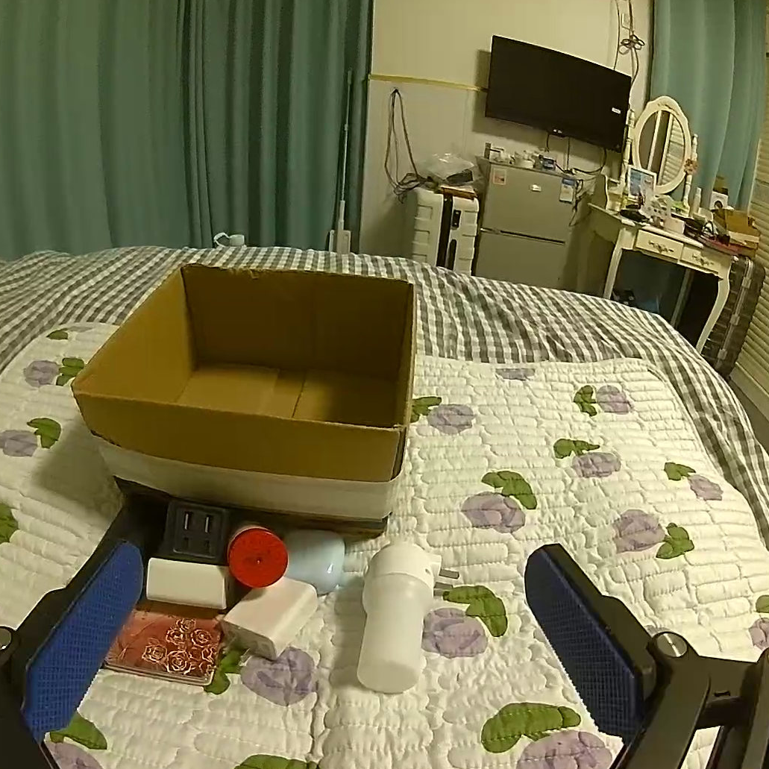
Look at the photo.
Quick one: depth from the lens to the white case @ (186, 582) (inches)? ~10.2 in
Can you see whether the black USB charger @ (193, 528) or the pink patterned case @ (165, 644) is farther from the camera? the black USB charger
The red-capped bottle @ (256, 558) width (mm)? ~37 mm
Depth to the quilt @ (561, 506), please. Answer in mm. ~332 mm
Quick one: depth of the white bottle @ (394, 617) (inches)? ~9.3 in
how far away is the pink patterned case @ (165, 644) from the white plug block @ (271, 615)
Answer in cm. ~6.8 cm
